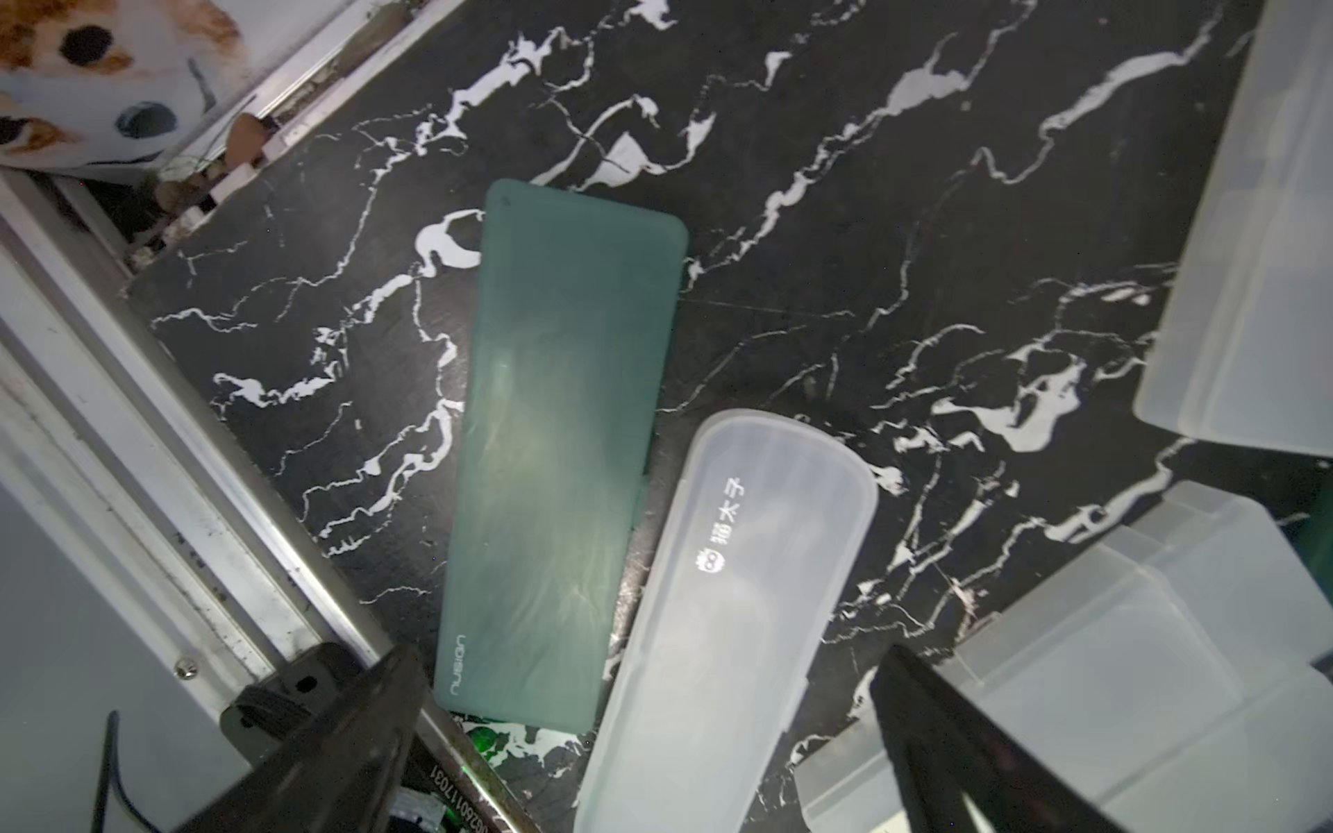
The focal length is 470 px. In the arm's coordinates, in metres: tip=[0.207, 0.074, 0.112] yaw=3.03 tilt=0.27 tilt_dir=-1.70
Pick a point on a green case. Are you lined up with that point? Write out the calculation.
Green case: pixel (564, 446)
Where the gripper would land: (650, 478)
Gap right in the image ≈ -0.031 m
Gap up in the image ≈ 0.021 m
Image right, in the arm's axes = (cos(yaw), sin(yaw)) = (cos(3.03), sin(3.03)) = (-0.994, 0.111)
Image up, in the arm's axes = (-sin(yaw), cos(yaw)) = (-0.111, -0.994)
Move = gap right × image right + gap up × image up = -0.031 × (-0.994, 0.111) + 0.021 × (-0.111, -0.994) = (0.028, -0.024) m
Target = tip + move = (0.207, 0.074) + (0.028, -0.024) = (0.235, 0.050) m
Distance to move = √(0.028² + (-0.024)²) = 0.037 m
Lined up (within 0.02 m)? 0.037 ≥ 0.02, so no
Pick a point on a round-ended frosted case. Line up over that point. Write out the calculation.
Round-ended frosted case: pixel (727, 612)
Where the gripper would land: (650, 478)
Gap right in the image ≈ 0.031 m
Gap up in the image ≈ -0.047 m
Image right, in the arm's axes = (cos(yaw), sin(yaw)) = (cos(3.03), sin(3.03)) = (-0.994, 0.111)
Image up, in the arm's axes = (-sin(yaw), cos(yaw)) = (-0.111, -0.994)
Move = gap right × image right + gap up × image up = 0.031 × (-0.994, 0.111) + (-0.047) × (-0.111, -0.994) = (-0.026, 0.050) m
Target = tip + move = (0.207, 0.074) + (-0.026, 0.050) = (0.181, 0.124) m
Distance to move = √((-0.026)² + 0.050²) = 0.056 m
Already lined up (within 0.02 m)? 0.056 ≥ 0.02, so no
